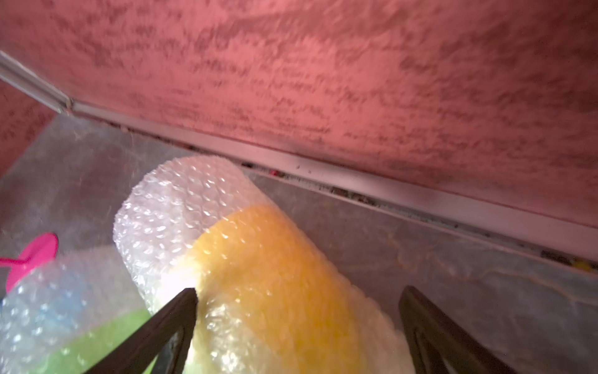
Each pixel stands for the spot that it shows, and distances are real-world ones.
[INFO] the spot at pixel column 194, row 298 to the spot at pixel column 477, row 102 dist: 6.0 in
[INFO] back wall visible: true
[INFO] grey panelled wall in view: false
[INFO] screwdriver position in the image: not in frame
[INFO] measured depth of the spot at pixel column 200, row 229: 4.4 in
